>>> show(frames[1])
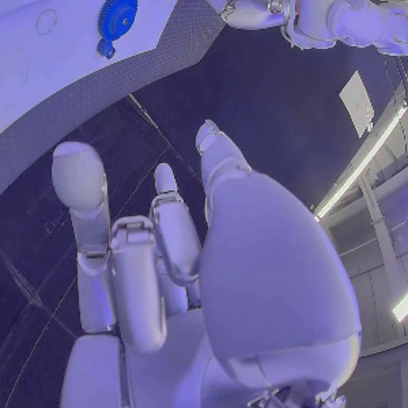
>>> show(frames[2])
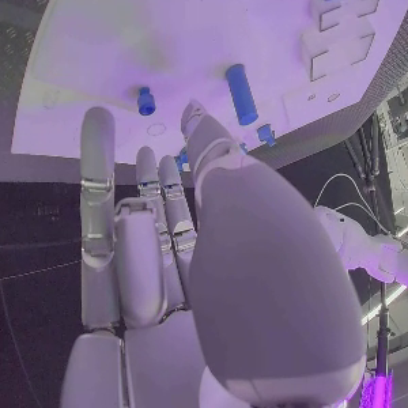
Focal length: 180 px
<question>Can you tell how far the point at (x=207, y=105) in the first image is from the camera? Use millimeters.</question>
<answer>893 millimetres.</answer>
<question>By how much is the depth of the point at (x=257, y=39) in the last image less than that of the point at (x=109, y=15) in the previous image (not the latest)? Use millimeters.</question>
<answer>41 millimetres.</answer>
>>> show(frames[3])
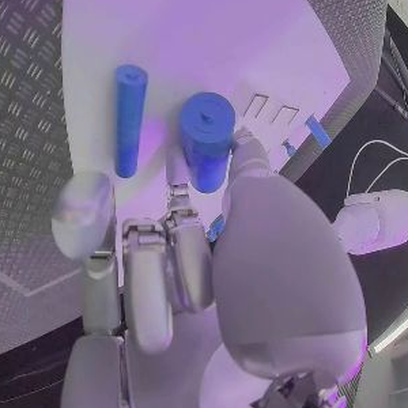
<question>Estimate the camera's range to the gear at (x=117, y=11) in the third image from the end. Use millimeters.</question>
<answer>163 millimetres.</answer>
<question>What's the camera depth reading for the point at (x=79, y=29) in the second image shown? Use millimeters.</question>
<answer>73 millimetres.</answer>
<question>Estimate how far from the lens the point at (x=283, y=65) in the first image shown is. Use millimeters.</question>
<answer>766 millimetres.</answer>
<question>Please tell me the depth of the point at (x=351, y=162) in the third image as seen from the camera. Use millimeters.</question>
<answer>591 millimetres.</answer>
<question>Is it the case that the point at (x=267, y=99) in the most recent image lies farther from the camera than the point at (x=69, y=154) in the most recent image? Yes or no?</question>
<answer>Yes.</answer>
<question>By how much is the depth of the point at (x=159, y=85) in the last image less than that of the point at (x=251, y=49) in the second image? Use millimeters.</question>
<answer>42 millimetres.</answer>
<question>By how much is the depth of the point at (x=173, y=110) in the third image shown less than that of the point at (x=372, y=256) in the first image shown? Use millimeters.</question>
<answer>1618 millimetres.</answer>
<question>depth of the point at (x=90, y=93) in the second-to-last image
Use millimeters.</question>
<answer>121 millimetres.</answer>
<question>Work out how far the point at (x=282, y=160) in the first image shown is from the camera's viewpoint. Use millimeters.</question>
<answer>977 millimetres.</answer>
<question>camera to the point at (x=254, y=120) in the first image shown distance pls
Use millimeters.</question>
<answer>902 millimetres.</answer>
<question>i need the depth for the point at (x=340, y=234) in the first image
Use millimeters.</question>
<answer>2163 millimetres.</answer>
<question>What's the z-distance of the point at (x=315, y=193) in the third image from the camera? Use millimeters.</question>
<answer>740 millimetres.</answer>
